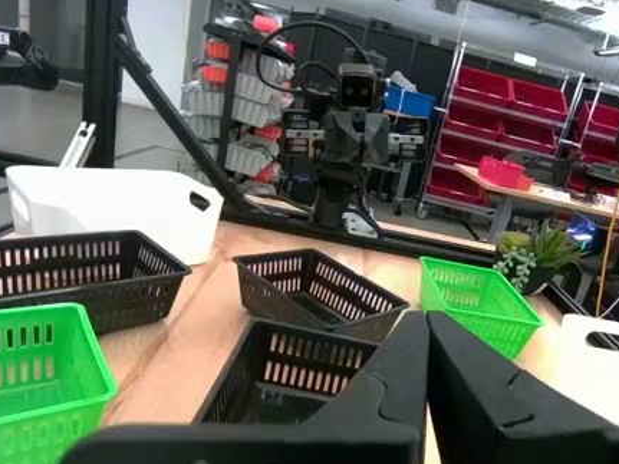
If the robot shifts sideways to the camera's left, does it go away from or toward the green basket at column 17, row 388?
toward

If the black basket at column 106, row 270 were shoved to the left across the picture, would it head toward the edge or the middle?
the edge

